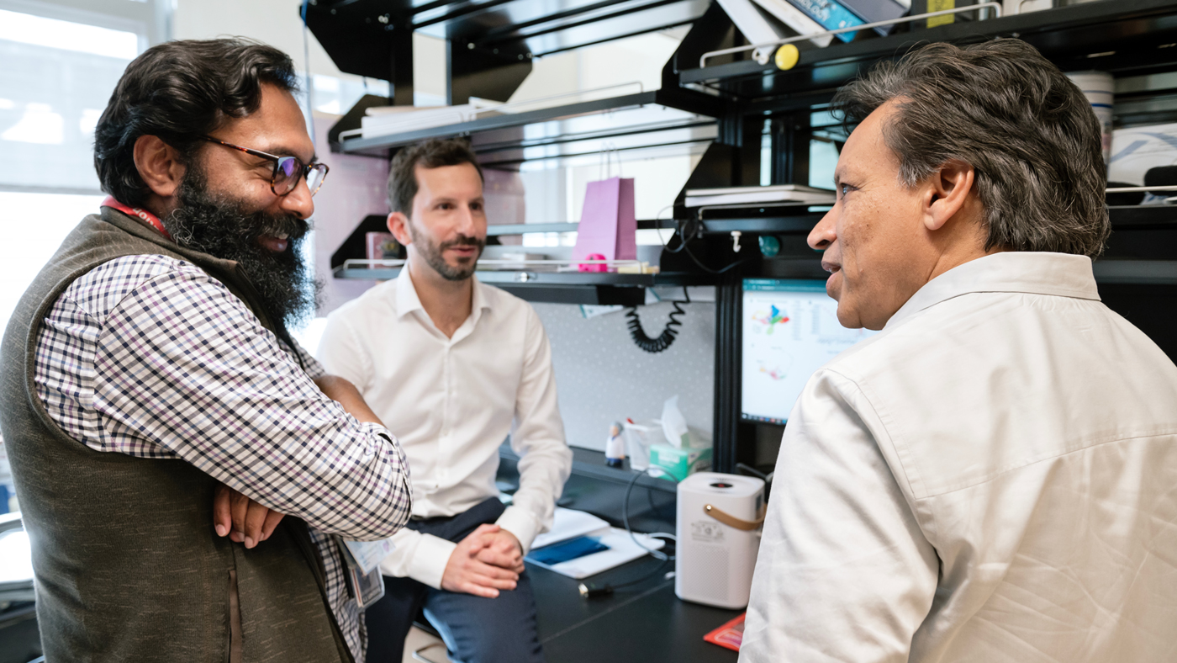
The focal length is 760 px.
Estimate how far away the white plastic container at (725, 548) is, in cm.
150.5
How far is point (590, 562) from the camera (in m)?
1.737
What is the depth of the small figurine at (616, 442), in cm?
201.4
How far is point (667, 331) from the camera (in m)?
1.949
